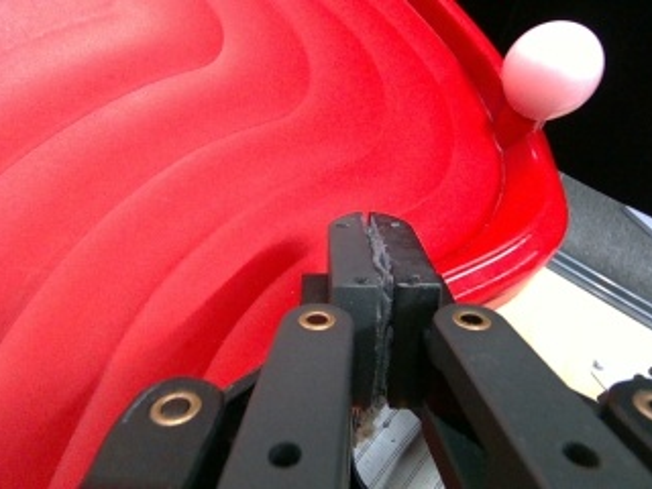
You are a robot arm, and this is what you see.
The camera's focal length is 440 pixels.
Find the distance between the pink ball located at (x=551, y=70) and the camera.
About 14.7 cm.

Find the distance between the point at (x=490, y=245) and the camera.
About 13.8 cm.

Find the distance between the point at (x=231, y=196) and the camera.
About 12.0 cm.

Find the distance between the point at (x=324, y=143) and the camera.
About 14.0 cm.

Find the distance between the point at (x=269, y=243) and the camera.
About 11.9 cm.

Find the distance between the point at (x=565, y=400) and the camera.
About 5.6 cm.

